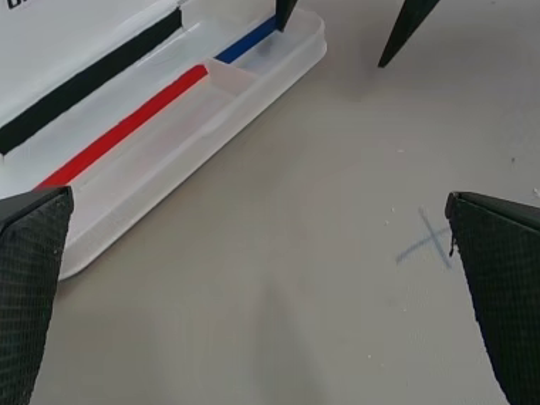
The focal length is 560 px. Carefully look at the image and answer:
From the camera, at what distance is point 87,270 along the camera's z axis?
0.231 meters

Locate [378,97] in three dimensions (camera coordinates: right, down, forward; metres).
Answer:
(0.055, -0.053, 0.288)

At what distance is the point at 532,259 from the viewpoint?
8.0cm

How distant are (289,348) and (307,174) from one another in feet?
0.276

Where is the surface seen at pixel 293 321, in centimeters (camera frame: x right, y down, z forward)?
(0.8, 4.5, 21.3)

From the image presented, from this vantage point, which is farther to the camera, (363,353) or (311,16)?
(311,16)

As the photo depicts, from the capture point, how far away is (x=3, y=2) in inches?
9.85

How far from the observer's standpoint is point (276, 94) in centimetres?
28.6

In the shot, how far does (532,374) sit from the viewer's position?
0.081m

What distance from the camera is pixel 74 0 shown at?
0.278 metres

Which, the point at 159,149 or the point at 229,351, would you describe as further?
the point at 159,149

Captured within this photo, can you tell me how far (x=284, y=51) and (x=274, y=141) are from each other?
0.211ft

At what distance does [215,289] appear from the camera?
22.4 centimetres

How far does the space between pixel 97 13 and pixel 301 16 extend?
0.366ft

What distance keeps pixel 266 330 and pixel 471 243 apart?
126 mm

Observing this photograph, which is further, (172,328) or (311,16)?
(311,16)

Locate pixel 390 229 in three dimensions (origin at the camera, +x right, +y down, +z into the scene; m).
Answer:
(0.049, 0.011, 0.236)

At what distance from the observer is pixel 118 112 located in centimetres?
29.0

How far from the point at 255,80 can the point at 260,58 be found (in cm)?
3.5

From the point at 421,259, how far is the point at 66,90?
0.637ft

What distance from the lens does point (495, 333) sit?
91 millimetres
